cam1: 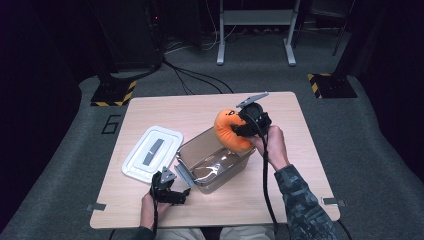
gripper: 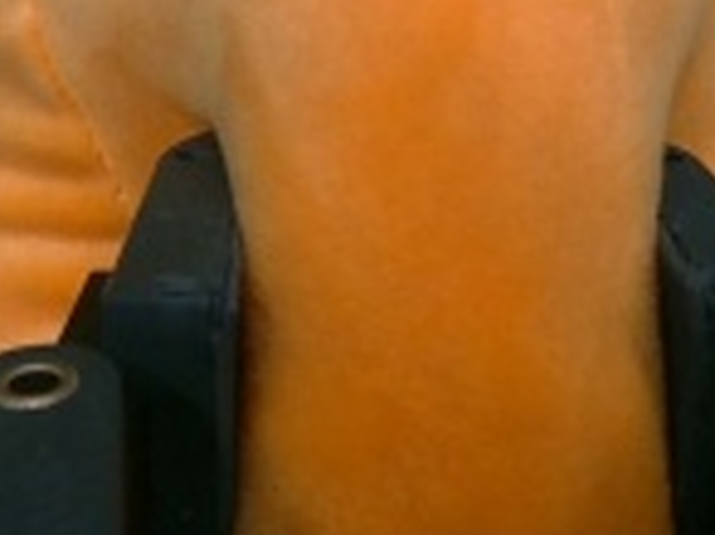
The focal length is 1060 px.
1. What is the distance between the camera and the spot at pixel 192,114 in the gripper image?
9.5 cm
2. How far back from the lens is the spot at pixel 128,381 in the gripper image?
7.5 cm
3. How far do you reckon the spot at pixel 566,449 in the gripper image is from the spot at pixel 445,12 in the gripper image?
3.4 cm
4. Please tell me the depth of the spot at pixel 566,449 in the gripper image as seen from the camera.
8.1 cm
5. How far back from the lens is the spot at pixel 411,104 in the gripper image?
7.7 cm
